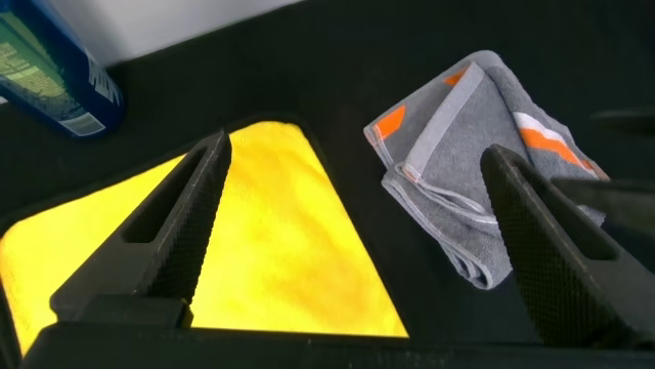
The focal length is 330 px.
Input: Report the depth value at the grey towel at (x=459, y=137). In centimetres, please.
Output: 34.9 centimetres.
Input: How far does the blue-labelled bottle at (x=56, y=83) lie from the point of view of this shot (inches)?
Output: 8.9 inches.
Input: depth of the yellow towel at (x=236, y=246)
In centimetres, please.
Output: 28.8 centimetres.
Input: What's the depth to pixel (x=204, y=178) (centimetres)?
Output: 9.9 centimetres.
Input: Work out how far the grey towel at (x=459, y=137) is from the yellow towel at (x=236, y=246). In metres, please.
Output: 0.250 metres.
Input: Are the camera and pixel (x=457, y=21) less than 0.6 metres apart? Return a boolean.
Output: True
